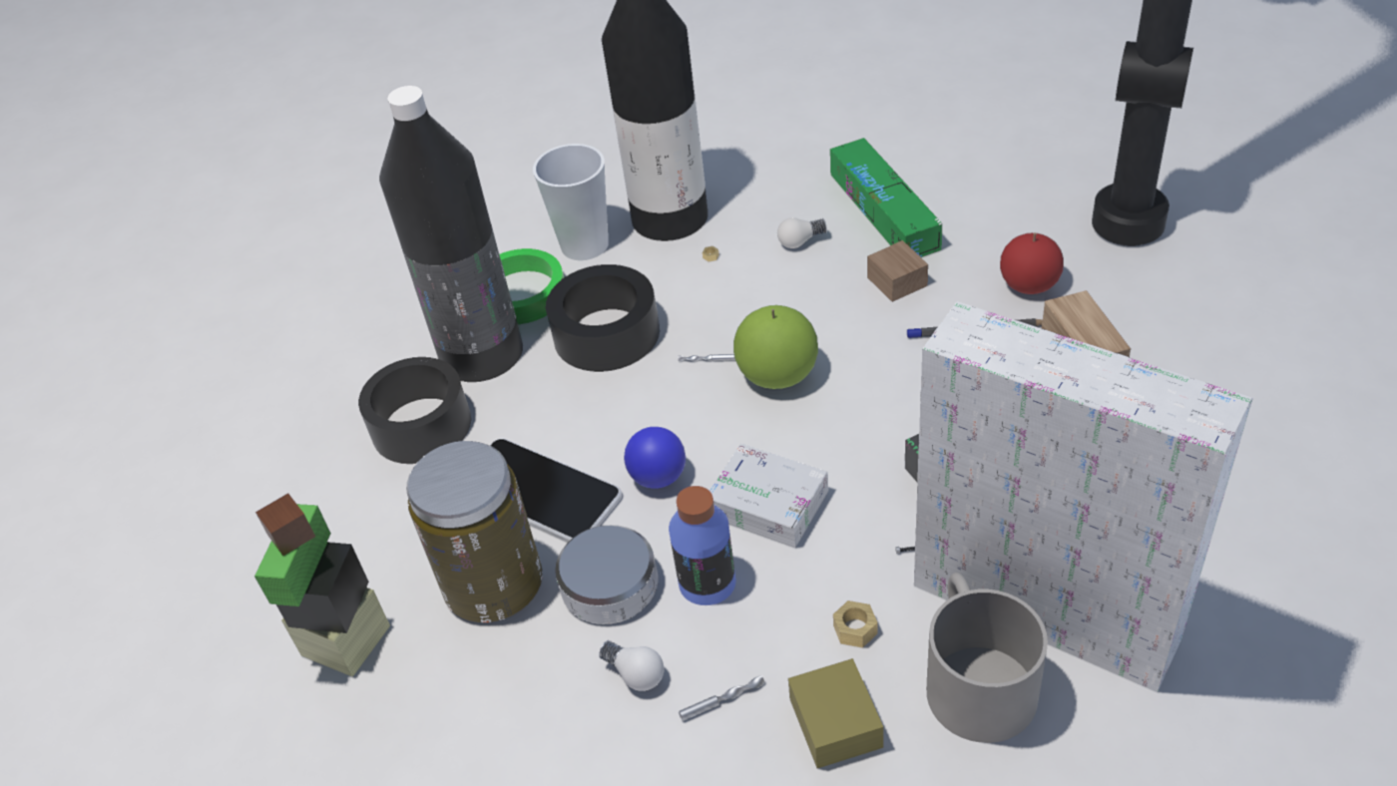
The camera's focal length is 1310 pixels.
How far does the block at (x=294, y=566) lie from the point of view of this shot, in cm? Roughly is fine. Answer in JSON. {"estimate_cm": 100}
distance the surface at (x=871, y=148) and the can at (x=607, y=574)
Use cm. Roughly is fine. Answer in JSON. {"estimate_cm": 64}
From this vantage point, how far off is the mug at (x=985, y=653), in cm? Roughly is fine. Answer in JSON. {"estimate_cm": 104}
